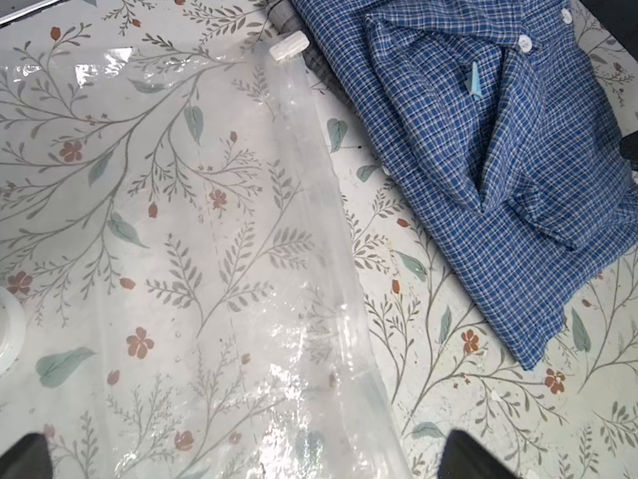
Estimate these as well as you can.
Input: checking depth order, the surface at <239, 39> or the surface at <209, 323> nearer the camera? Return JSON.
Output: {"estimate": "surface at <209, 323>"}
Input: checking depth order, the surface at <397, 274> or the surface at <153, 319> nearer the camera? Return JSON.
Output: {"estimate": "surface at <153, 319>"}
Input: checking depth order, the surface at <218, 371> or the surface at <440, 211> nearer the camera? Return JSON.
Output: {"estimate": "surface at <218, 371>"}
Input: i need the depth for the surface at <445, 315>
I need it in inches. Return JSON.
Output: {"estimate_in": 13.0}
